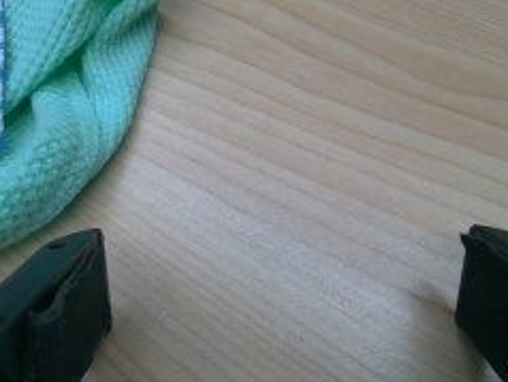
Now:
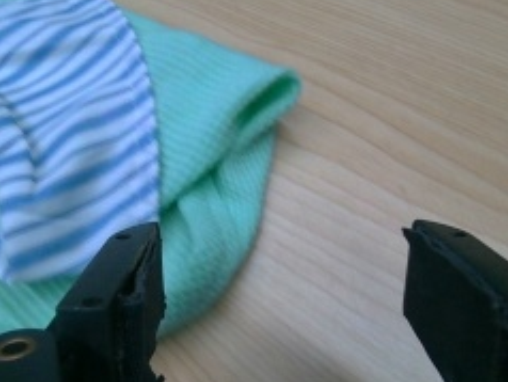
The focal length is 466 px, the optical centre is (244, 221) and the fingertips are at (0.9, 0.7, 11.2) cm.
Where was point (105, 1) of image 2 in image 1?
out of view
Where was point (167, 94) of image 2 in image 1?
out of view
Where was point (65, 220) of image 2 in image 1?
out of view
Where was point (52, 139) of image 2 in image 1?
out of view
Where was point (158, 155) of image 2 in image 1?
[3, 44]
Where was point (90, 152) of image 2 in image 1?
out of view
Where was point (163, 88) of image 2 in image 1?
out of view
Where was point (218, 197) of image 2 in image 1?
[84, 94]
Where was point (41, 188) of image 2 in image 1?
out of view
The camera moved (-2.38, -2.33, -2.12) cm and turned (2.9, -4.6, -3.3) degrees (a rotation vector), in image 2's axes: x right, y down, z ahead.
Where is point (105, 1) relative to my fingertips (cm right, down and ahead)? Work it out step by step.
Same point in image 1: out of view, so can't triangulate
Depth by eye ≈ 19.3 cm
Right of the camera = (x - centre x) × depth / focal length = (105 - 244) × 19.3 / 466 = -5.8 cm
Down from the camera = (y - centre y) × depth / focal length = (1 - 221) × 19.3 / 466 = -9.1 cm
From the fingertips = (right, down, depth) - fingertips = (-5.8, -9.1, 19.3) - (0.9, 0.7, 11.2) = (-6.7, -9.8, 8.1) cm
Is that point where the fingertips would close? no
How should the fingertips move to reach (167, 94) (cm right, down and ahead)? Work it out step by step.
Same point in image 1: out of view, so can't triangulate
Depth by eye ≈ 16.3 cm
Right of the camera = (x - centre x) × depth / focal length = (167 - 244) × 16.3 / 466 = -2.7 cm
Down from the camera = (y - centre y) × depth / focal length = (94 - 221) × 16.3 / 466 = -4.4 cm
From the fingertips = (right, down, depth) - fingertips = (-2.7, -4.4, 16.3) - (0.9, 0.7, 11.2) = (-3.6, -5.1, 5.1) cm
Is that point where the fingertips would close? no
